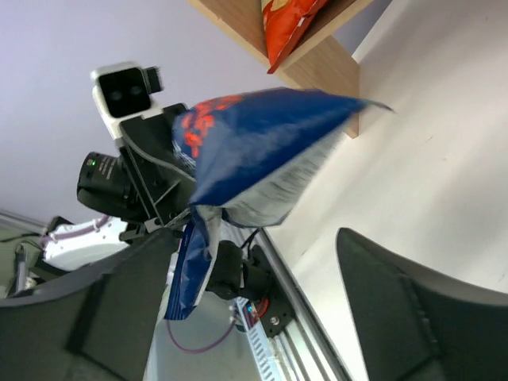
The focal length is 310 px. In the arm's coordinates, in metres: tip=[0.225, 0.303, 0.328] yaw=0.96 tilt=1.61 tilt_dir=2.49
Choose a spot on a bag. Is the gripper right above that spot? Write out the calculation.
Bag: at (255, 147)
Spot straight below the gripper: (499, 357)
Offset right in the picture ≈ 0.031 m, after correcting for the viewing angle (in raw pixels, the point is left of the landing spot)
Offset up in the picture ≈ 0.015 m
Picture right, in the arm's axes = (cos(yaw), sin(yaw)) = (cos(0.96), sin(0.96)) = (0.574, 0.819)
Picture up, in the arm's axes = (-sin(yaw), cos(yaw)) = (-0.819, 0.574)
Move = offset right · picture right + offset up · picture up = 0.031 · (0.574, 0.819) + 0.015 · (-0.819, 0.574) = (0.006, 0.034) m
New position = tip + move = (0.225, 0.303) + (0.006, 0.034) = (0.231, 0.337) m
Distance to move = √(0.006² + 0.034²) = 0.035 m
Lined up (within 0.02 m)? 0.035 ≥ 0.02, so no
